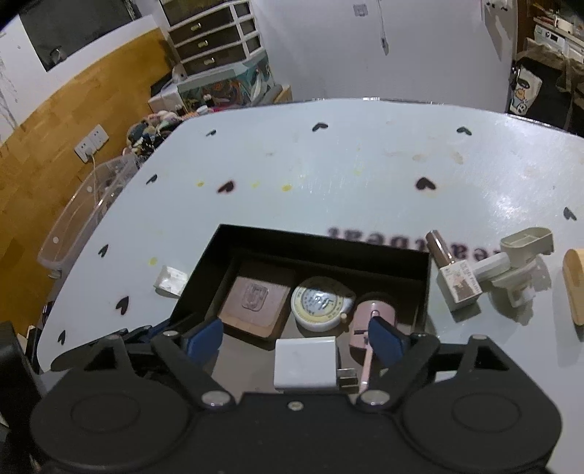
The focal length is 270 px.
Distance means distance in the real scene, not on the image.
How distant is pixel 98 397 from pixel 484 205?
0.376m

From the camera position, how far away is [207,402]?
0.052 m

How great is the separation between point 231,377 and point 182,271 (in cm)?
15.8

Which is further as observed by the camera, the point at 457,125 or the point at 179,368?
the point at 457,125

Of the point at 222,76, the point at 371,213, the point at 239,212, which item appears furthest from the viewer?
the point at 222,76

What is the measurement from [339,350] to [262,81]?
1206 mm

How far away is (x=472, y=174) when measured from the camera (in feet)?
1.011

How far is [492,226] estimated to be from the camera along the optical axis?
0.851 feet

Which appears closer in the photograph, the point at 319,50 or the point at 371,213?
the point at 371,213

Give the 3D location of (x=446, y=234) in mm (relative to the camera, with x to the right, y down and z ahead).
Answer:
(166, -20, 271)

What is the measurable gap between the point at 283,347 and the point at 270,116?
0.469 m

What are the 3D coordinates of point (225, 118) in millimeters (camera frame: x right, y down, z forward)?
(-172, -315, 566)

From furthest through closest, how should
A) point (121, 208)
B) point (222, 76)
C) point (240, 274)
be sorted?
point (222, 76)
point (121, 208)
point (240, 274)

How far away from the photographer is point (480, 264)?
222mm

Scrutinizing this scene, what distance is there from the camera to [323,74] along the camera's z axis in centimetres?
105.6

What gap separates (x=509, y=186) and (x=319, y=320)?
1.041 ft

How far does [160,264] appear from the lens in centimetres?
34.7

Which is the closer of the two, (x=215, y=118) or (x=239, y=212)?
(x=239, y=212)

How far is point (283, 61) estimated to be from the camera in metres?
1.050

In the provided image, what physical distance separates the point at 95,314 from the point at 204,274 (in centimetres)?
25.0

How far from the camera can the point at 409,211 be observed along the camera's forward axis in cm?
29.9

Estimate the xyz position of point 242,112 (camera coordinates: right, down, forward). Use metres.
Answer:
(-0.127, -0.322, 0.557)

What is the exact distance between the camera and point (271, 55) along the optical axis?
3.390 ft
